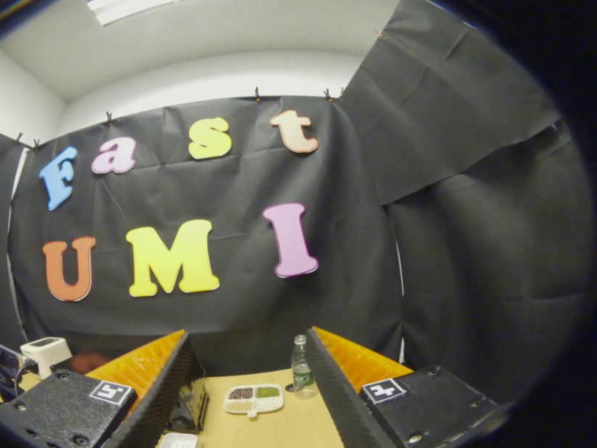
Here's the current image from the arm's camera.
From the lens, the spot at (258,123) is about 1031 mm away.
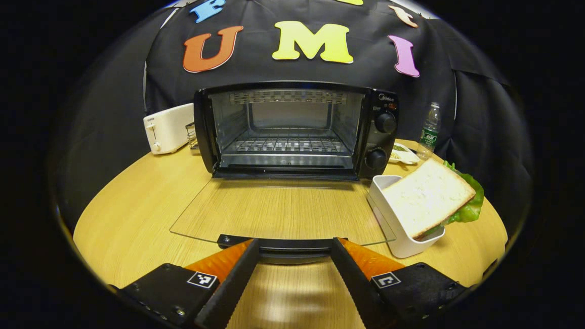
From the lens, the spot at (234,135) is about 330 mm away.
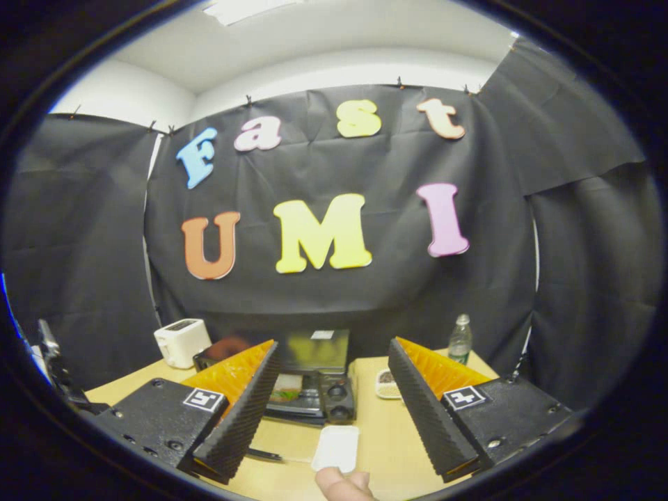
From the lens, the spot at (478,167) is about 745 mm away.
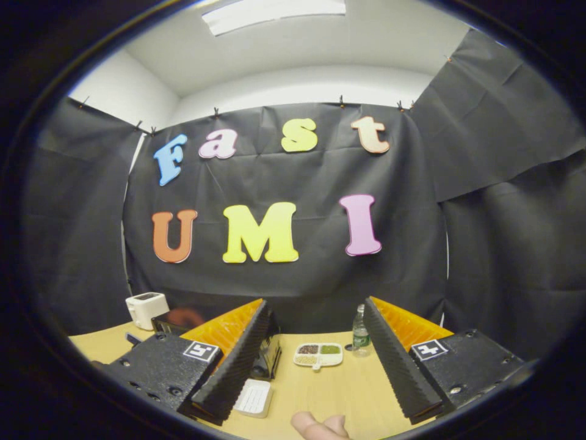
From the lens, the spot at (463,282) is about 571 mm away.
